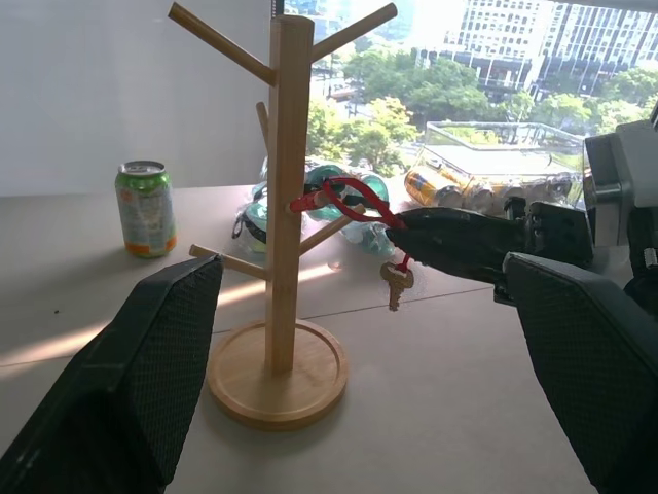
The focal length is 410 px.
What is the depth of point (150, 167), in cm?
48.1
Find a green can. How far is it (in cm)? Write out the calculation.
Pixel: (145, 209)
Endpoints: (140, 161), (151, 257)
Size in the image = √((151 − 140)² + (257 − 161)²) = 97 px
True size ≈ 11.6 cm
Depth = focal length × true size / size in the image = 410 × 11.6 / 97 = 49.0 cm
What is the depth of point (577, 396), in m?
0.072
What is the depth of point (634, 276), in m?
0.178
